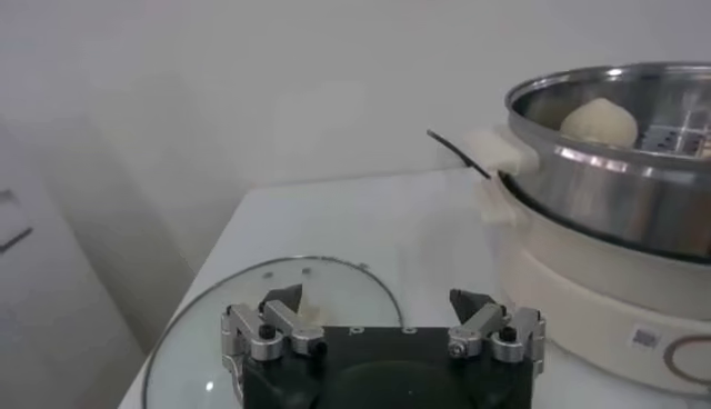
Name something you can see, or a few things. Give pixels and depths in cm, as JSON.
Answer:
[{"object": "steamer", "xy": [622, 189], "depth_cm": 25.4}]

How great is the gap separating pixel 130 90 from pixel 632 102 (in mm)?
806

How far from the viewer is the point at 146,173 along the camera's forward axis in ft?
2.521

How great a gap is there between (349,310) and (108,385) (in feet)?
2.156

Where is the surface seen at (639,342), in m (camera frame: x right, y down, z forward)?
(0.232, 0.112, 0.298)

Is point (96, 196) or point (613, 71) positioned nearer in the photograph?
point (613, 71)

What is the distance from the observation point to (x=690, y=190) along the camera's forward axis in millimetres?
229

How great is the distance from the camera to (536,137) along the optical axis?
0.996 feet

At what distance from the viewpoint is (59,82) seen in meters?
0.681

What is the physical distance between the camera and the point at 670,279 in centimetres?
26.0

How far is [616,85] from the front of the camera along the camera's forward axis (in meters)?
0.434

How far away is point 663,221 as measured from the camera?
0.245 metres

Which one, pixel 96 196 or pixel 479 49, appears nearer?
pixel 479 49

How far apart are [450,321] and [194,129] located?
593 mm

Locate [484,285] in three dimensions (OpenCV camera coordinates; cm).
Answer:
(16.0, 9.9, 46.0)

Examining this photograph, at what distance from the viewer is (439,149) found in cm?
72.0

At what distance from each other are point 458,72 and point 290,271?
17.50 inches

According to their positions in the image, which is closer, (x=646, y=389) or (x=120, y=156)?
(x=646, y=389)
